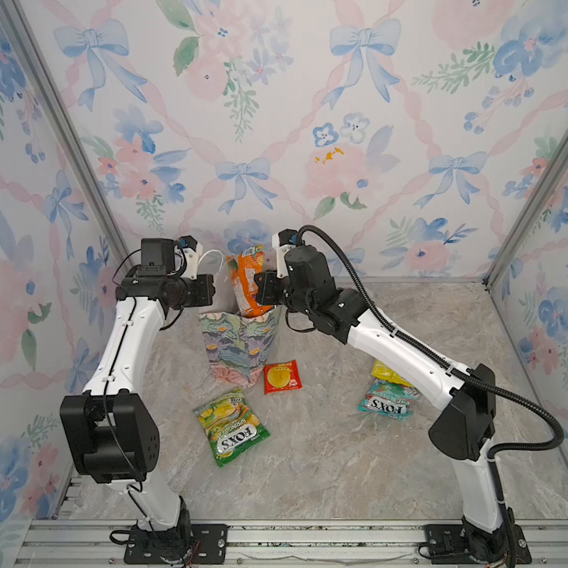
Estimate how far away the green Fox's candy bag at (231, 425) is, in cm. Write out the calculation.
Edges: (208, 436), (254, 414)
True size ≈ 11.8 cm
Apparent size = √((254 - 208)² + (436 - 414)²) = 51 px
Focal length ≈ 370 px
Distance from the camera = focal length × true size / apparent size = 370 × 11.8 / 51 = 85.6 cm
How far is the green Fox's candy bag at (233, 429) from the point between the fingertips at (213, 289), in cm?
33.3
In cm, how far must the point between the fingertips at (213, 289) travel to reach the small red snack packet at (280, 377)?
29.6
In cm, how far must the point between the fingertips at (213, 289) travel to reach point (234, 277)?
6.1
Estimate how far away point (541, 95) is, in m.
0.841
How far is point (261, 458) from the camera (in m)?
0.869
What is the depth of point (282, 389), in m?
0.973
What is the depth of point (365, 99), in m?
0.855
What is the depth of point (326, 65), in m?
0.806
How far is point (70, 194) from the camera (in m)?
0.926
